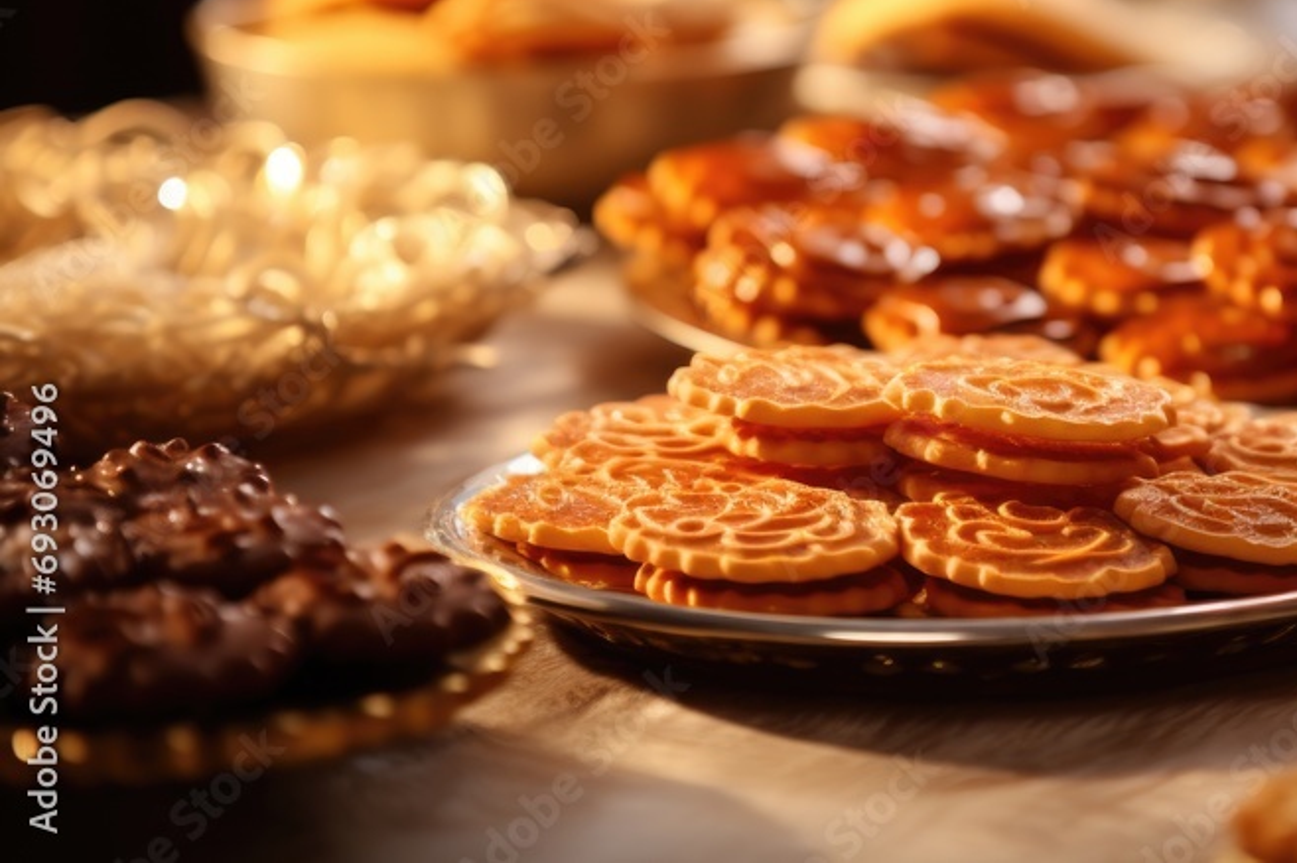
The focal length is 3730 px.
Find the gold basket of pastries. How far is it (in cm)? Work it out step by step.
Position in the image: (495, 40)
Opposite edges: (188, 22), (797, 58)
Size in pixels = √((797 - 188)² + (58 - 22)²) = 610 px
Actual size ≈ 21.4 cm
Distance from the camera = focal length · actual size / size in pixels = 3730 · 21.4 / 610 = 130.9 cm
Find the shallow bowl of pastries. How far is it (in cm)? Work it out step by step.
Position in the image: (495, 101)
Opposite edges: (205, 77), (791, 107)
Size in pixels = √((791 - 205)² + (107 - 77)²) = 587 px
Actual size ≈ 20.3 cm
Distance from the camera = focal length · actual size / size in pixels = 3730 · 20.3 / 587 = 129.0 cm
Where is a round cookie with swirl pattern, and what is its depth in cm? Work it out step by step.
Position in the image: (753, 531)
Opposite edges: (610, 527), (895, 536)
Size in pixels = √((895 - 610)² + (536 - 527)²) = 285 px
Actual size ≈ 6.2 cm
Distance from the camera = focal length · actual size / size in pixels = 3730 · 6.2 / 285 = 81.1 cm
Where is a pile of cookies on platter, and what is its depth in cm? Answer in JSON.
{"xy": [1256, 241], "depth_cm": 104.0}
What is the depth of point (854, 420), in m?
0.838
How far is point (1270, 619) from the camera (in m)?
0.800
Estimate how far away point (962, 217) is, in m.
1.081
